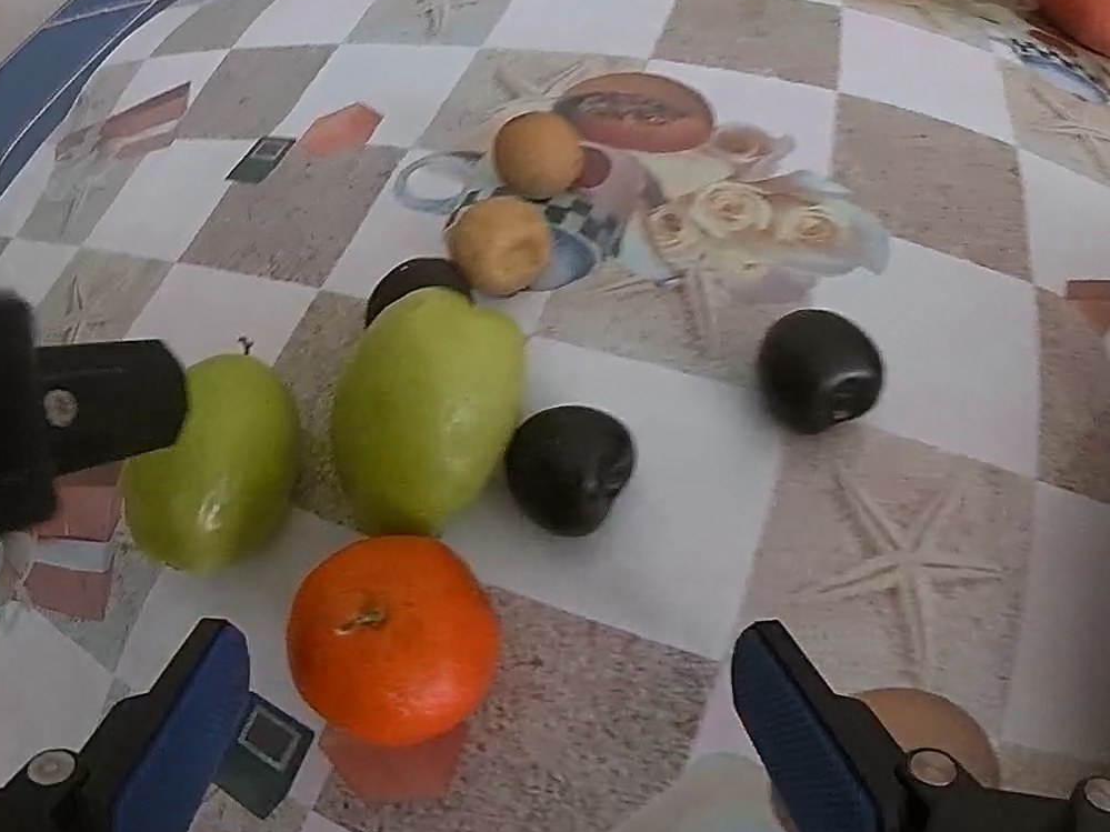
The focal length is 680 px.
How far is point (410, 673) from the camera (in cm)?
10.9
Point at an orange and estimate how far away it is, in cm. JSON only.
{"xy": [390, 638], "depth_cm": 11.0}
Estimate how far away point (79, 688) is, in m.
0.151
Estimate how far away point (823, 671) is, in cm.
11.9
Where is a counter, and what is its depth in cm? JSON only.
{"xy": [879, 216], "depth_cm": 16.1}
